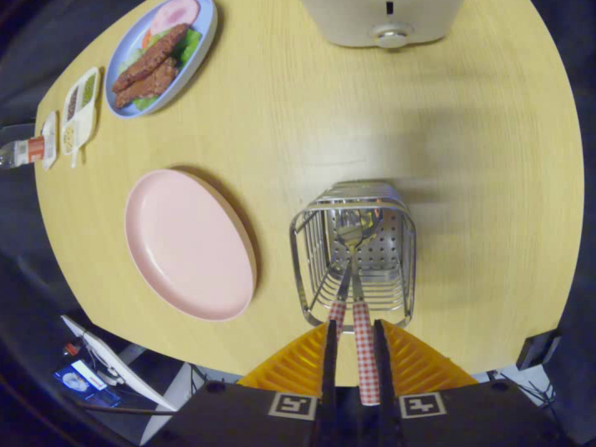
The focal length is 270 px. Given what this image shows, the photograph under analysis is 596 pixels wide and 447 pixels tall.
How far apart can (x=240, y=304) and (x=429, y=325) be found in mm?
217

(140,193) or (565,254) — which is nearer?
(565,254)

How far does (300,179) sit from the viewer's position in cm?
25.3

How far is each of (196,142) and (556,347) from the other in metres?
0.568

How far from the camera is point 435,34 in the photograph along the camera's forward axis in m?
0.152

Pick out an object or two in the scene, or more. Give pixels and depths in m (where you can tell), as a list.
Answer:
- pink plate (190, 243): 0.312 m
- small divided dish (80, 109)
- utensil (366, 356)
- little bottle (19, 153)
- wooden table (473, 177): 0.202 m
- wire cutlery holder (353, 252)

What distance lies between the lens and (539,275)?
0.653ft

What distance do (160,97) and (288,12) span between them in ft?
0.575

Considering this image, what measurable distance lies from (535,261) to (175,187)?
41.5 centimetres

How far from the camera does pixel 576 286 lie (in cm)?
18.0

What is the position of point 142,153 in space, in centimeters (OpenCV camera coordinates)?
(-22.0, -9.9, 30.7)

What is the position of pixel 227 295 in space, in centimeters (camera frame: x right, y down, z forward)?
(-9.1, 10.1, 31.6)

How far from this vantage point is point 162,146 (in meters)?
0.293

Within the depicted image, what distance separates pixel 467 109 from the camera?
18.8cm

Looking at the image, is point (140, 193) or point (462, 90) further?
point (140, 193)

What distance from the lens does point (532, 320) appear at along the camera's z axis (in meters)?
0.213

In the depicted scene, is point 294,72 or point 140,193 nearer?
point 294,72

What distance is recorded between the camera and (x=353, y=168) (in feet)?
0.768
